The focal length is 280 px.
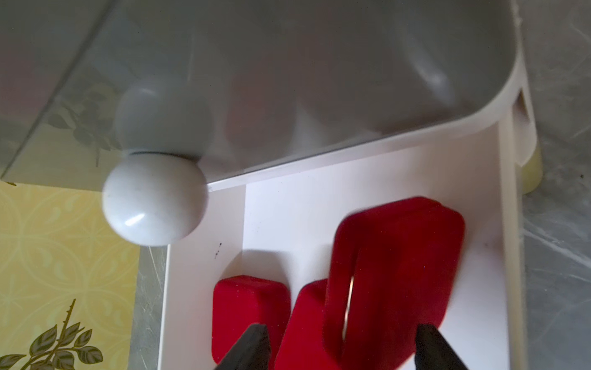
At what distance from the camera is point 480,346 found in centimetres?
10.9

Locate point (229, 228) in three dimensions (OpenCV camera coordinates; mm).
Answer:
(-48, 31, 226)

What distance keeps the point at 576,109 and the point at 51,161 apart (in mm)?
257

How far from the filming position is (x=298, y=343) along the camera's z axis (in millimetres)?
151

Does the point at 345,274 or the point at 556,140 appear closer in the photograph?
the point at 345,274

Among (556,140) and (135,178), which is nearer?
(135,178)

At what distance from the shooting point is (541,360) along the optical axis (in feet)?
0.481

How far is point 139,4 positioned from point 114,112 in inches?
1.41

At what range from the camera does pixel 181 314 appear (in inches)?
8.01

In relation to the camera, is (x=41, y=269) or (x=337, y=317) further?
(x=41, y=269)

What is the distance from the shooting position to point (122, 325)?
62.3 centimetres

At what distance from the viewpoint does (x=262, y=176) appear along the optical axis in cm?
12.3

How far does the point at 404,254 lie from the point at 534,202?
0.131 metres

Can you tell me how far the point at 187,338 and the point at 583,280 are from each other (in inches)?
9.71

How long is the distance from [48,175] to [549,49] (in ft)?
0.909

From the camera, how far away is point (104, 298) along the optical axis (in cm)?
61.0

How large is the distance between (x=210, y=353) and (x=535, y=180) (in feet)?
0.796

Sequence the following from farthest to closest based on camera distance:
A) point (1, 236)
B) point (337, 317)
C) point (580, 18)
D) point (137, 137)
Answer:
point (1, 236) → point (580, 18) → point (337, 317) → point (137, 137)

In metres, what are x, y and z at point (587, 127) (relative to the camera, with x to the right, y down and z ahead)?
(0.173, -0.032, 0.143)

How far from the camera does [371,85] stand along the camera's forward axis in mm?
52

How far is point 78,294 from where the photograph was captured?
0.586 meters

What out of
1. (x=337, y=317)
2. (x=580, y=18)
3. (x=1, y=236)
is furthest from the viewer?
(x=1, y=236)

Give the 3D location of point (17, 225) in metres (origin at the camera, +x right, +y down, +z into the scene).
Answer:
(-0.456, 0.062, 0.547)
